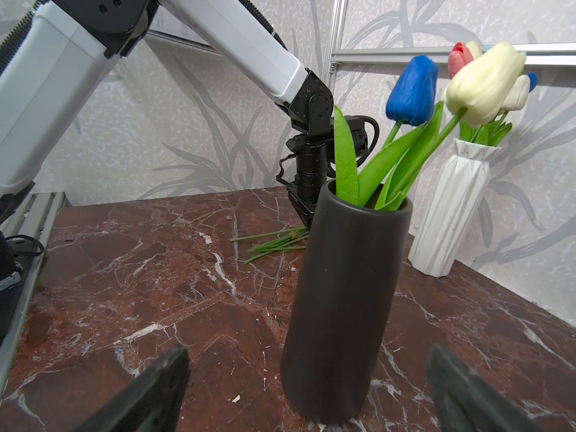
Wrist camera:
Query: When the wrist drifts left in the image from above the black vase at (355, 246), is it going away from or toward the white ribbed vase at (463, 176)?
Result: away from
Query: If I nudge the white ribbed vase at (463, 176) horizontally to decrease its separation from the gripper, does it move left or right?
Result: left
